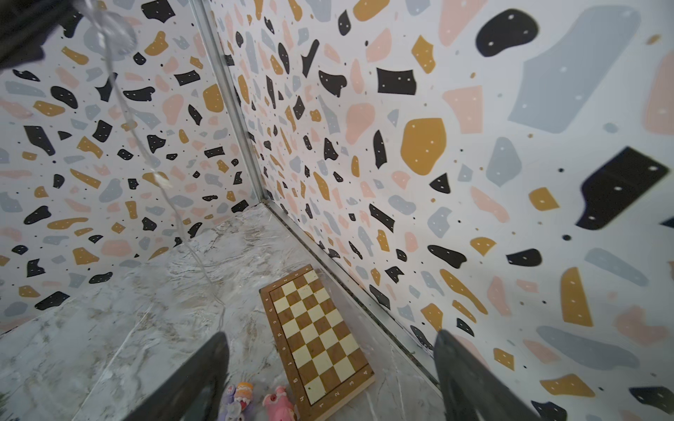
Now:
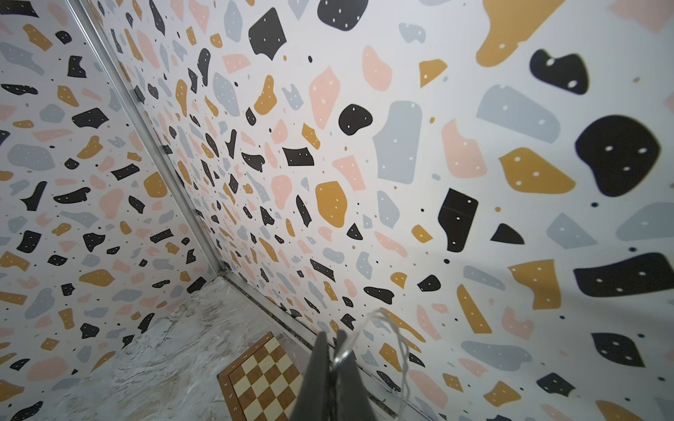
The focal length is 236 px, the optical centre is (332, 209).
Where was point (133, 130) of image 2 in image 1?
[198, 32]
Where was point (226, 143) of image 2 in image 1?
[303, 57]
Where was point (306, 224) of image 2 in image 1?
[378, 166]
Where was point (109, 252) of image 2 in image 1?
[168, 157]
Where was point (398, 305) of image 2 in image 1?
[468, 272]
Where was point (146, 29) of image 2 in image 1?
out of view
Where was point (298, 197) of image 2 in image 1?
[378, 132]
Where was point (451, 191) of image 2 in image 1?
[627, 150]
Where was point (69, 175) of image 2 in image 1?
[137, 71]
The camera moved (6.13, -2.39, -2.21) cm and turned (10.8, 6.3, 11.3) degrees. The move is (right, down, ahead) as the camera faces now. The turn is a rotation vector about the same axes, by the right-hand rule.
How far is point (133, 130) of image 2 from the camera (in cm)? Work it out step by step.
Same point in image 1: (198, 32)
Lens distortion: small, but non-square pixels can throw off triangulation
Depth ≈ 59.8 cm
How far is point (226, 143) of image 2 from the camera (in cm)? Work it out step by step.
Same point in image 1: (303, 57)
Lens distortion: small, but non-square pixels can throw off triangulation
Depth ≈ 40.7 cm
